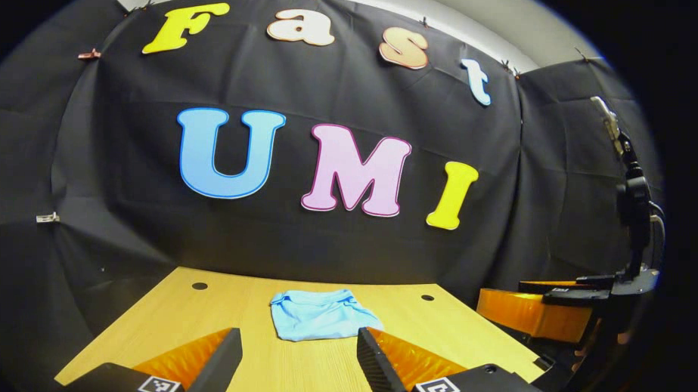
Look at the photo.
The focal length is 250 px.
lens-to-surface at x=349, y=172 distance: 78.2 centimetres
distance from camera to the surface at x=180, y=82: 56.2 centimetres
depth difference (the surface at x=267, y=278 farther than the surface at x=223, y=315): 31.1 centimetres
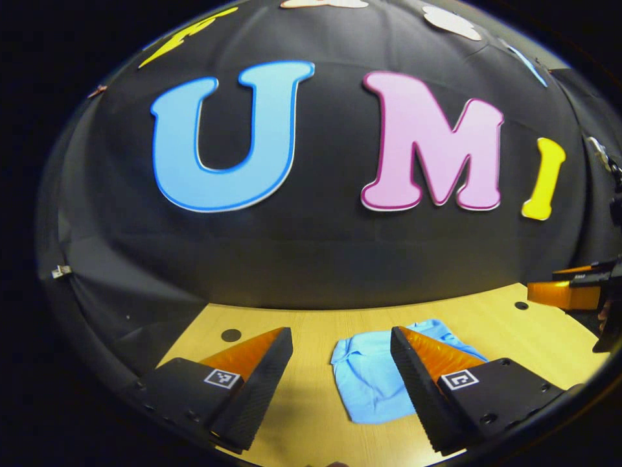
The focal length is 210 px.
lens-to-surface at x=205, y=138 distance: 29.8 centimetres
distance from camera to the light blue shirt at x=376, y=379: 27.2 centimetres
